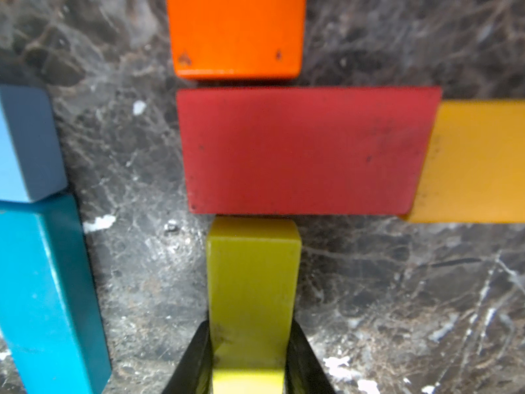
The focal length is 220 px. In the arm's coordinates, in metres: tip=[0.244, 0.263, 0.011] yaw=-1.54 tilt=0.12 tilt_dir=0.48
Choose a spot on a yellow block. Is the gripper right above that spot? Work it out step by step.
Yellow block: pixel (493, 168)
Where the gripper would land: (248, 327)
Gap right in the picture ≈ 0.063 m
Gap up in the picture ≈ 0.069 m
Picture right, in the arm's axes = (cos(yaw), sin(yaw)) = (cos(-1.54), sin(-1.54)) = (0.031, -1.000)
Picture up, in the arm's axes = (-sin(yaw), cos(yaw)) = (1.000, 0.031)
Move = gap right × picture right + gap up × picture up = 0.063 × (0.031, -1.000) + 0.069 × (1.000, 0.031) = (0.071, -0.061) m
Goal = tip + move = (0.244, 0.263) + (0.071, -0.061) = (0.315, 0.202) m
Length of the move = √(0.071² + (-0.061)²) = 0.094 m
Lined up (within 0.02 m)? 0.094 ≥ 0.02, so no
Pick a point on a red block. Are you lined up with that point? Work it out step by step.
Red block: pixel (286, 151)
Where the gripper would land: (248, 327)
Gap right in the picture ≈ 0.010 m
Gap up in the picture ≈ 0.073 m
Picture right, in the arm's axes = (cos(yaw), sin(yaw)) = (cos(-1.54), sin(-1.54)) = (0.031, -1.000)
Picture up, in the arm's axes = (-sin(yaw), cos(yaw)) = (1.000, 0.031)
Move = gap right × picture right + gap up × picture up = 0.010 × (0.031, -1.000) + 0.073 × (1.000, 0.031) = (0.073, -0.008) m
Goal = tip + move = (0.244, 0.263) + (0.073, -0.008) = (0.317, 0.255) m
Length of the move = √(0.073² + (-0.008)²) = 0.073 m
Lined up (within 0.02 m)? 0.073 ≥ 0.02, so no
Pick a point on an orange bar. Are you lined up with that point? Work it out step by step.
Orange bar: pixel (233, 40)
Where the gripper would land: (248, 327)
Gap right in the picture ≈ -0.003 m
Gap up in the picture ≈ 0.095 m
Picture right, in the arm's axes = (cos(yaw), sin(yaw)) = (cos(-1.54), sin(-1.54)) = (0.031, -1.000)
Picture up, in the arm's axes = (-sin(yaw), cos(yaw)) = (1.000, 0.031)
Move = gap right × picture right + gap up × picture up = -0.003 × (0.031, -1.000) + 0.095 × (1.000, 0.031) = (0.095, 0.006) m
Goal = tip + move = (0.244, 0.263) + (0.095, 0.006) = (0.339, 0.269) m
Length of the move = √(0.095² + 0.006²) = 0.095 m
Lined up (within 0.02 m)? 0.095 ≥ 0.02, so no
